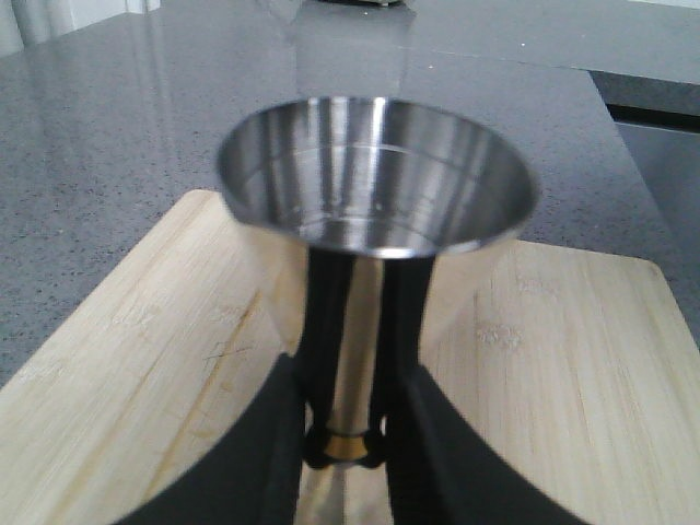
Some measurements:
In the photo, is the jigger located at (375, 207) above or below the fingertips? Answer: Above.
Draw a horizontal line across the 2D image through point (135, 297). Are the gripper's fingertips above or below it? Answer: Below.
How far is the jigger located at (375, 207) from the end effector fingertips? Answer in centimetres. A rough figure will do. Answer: 4 centimetres.
